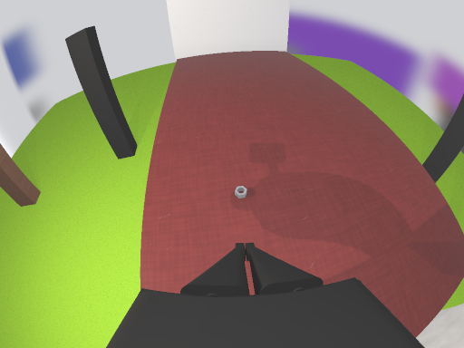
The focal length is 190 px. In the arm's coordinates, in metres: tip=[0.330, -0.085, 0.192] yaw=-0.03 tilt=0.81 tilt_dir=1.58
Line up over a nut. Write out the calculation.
Nut: pixel (240, 189)
Going straight down, the gripper lands at: (242, 278)
Gap right in the image ≈ 0.003 m
Gap up in the image ≈ 0.156 m
Image right, in the arm's axes = (cos(yaw), sin(yaw)) = (cos(-0.03), sin(-0.03)) = (1.000, -0.030)
Image up, in the arm's axes = (-sin(yaw), cos(yaw)) = (0.030, 1.000)
Move = gap right × image right + gap up × image up = 0.003 × (1.000, -0.030) + 0.156 × (0.030, 1.000) = (0.008, 0.156) m
New position = tip + move = (0.330, -0.085) + (0.008, 0.156) = (0.338, 0.071) m
Distance to move = √(0.008² + 0.156²) = 0.156 m
Lined up before moving (within 0.02 m)? 0.156 ≥ 0.02, so no
